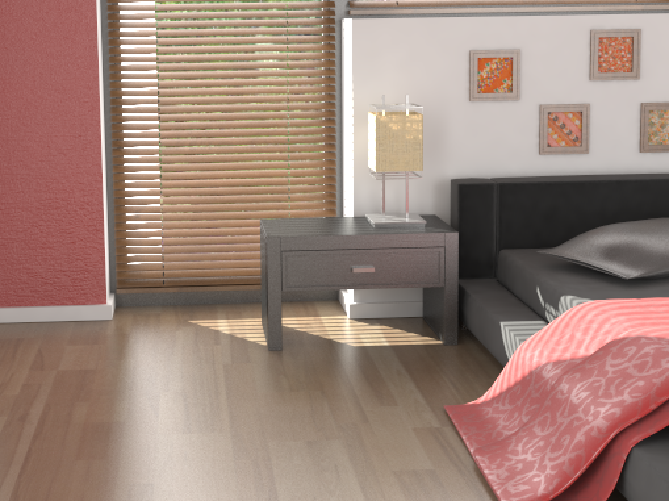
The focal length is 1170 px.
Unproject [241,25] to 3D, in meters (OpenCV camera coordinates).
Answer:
(-0.38, -0.93, 4.75)

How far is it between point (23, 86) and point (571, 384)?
98.7 inches

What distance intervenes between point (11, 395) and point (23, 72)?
4.59ft

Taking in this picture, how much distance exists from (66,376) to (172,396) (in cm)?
45

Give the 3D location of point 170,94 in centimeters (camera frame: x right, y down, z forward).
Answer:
(-68, -65, 477)

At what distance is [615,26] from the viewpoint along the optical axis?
468 centimetres

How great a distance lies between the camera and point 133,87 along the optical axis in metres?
4.74

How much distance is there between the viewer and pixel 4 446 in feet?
10.9

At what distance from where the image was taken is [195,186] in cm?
486

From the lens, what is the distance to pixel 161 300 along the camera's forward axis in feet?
16.3

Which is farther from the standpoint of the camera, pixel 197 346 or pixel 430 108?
pixel 430 108

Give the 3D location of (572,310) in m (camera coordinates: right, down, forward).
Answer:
(0.72, 0.18, 3.63)

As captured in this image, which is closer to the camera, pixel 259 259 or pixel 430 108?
pixel 430 108

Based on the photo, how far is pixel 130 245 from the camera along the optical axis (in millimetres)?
4866

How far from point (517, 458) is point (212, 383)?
1193mm

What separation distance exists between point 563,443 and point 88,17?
2563mm

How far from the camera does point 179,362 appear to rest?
13.6ft

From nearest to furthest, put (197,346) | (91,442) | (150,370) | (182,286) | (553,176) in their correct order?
1. (91,442)
2. (150,370)
3. (197,346)
4. (553,176)
5. (182,286)

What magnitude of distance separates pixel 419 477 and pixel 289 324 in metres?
1.63

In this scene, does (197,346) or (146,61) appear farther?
(146,61)

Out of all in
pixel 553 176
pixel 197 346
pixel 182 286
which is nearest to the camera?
pixel 197 346

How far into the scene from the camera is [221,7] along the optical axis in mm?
4732

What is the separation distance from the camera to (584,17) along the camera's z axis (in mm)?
4656
